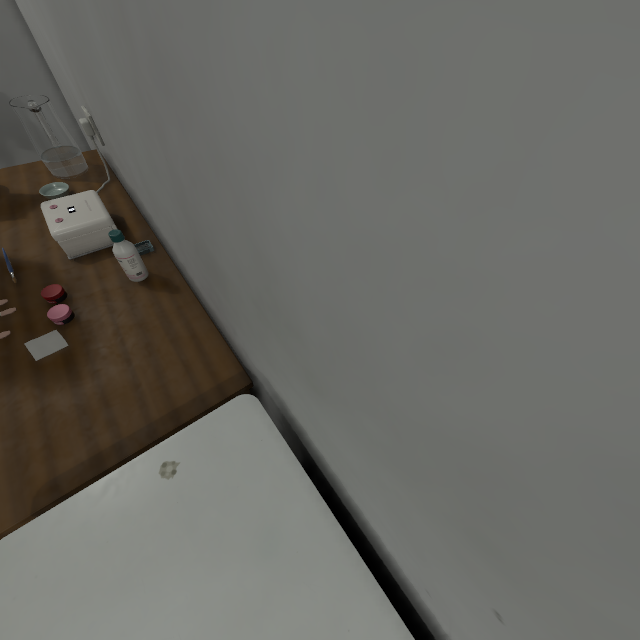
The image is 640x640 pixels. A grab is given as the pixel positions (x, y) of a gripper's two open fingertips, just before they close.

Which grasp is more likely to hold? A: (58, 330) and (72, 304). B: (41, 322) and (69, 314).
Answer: A

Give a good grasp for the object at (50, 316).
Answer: [[48, 325], [78, 308]]

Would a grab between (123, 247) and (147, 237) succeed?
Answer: No

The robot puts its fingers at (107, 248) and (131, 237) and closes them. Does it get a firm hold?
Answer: Yes

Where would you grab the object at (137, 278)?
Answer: [[109, 248], [133, 241]]

